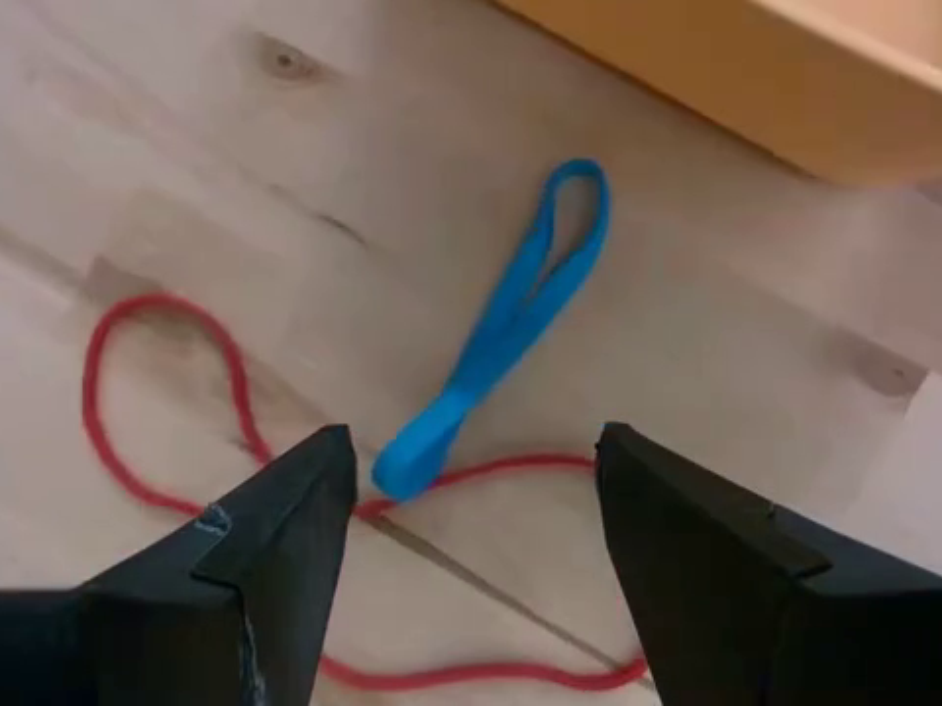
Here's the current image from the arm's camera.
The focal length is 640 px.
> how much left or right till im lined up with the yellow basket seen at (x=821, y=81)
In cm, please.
Right 4.6 centimetres
